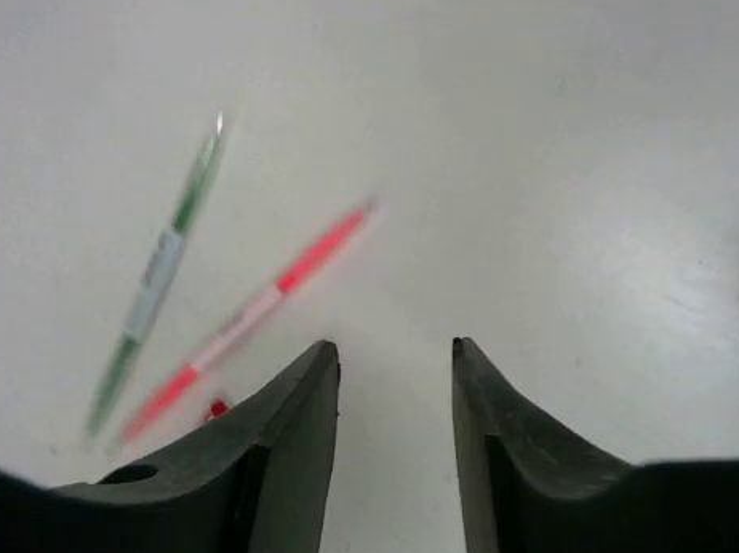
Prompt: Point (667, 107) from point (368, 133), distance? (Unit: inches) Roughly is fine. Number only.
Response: 5

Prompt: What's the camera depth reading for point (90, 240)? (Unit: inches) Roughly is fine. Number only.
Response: 11

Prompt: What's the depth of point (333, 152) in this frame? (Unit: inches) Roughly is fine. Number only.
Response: 10

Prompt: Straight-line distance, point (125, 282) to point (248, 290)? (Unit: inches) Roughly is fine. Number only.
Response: 2

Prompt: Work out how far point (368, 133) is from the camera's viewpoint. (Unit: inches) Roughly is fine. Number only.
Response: 10

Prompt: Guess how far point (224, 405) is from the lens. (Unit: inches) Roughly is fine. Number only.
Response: 10

